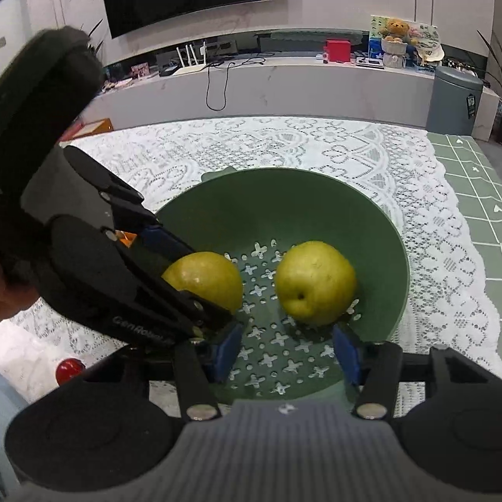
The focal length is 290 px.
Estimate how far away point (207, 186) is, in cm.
24.4
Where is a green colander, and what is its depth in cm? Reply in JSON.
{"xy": [250, 215], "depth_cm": 27.2}
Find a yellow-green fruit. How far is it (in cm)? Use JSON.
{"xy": [314, 277], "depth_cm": 19.8}
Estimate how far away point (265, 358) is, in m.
0.224
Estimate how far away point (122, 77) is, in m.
1.638
